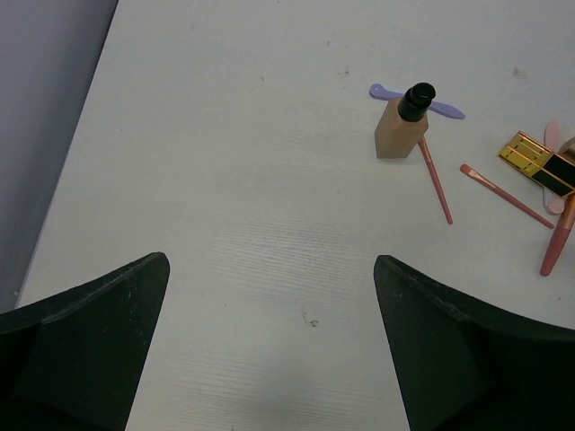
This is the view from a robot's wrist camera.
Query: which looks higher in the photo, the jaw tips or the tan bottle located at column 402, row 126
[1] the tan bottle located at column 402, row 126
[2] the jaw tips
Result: 1
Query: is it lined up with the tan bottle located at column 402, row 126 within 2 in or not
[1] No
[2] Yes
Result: 1
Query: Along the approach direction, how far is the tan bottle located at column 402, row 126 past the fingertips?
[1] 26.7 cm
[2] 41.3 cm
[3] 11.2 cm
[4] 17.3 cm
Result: 4
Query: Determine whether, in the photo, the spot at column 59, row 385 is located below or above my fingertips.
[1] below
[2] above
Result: 1
